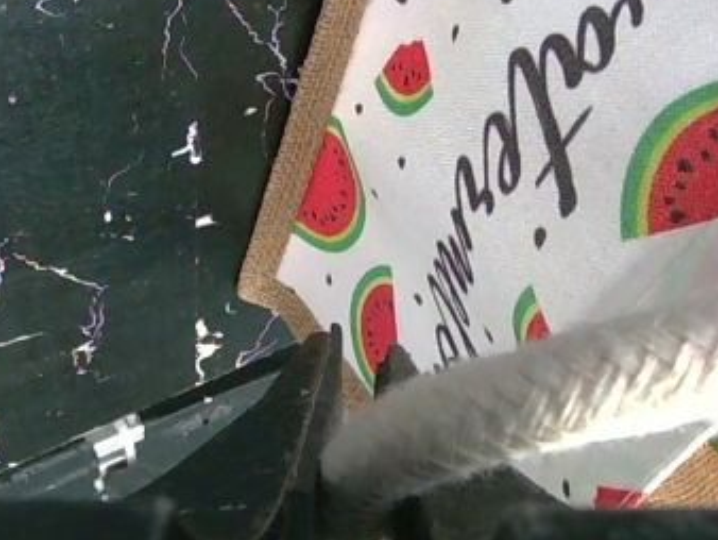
The surface at 406,290 is how far from the camera? No need to be exact.
=> It's roughly 23cm from the lens.
checking depth order, the surface at 338,11 or the surface at 714,62 nearer the camera?
=> Looks like the surface at 714,62.
Relative to the surface at 523,436, how far back does the surface at 219,366 sit? No need to be exact.
=> 26cm.
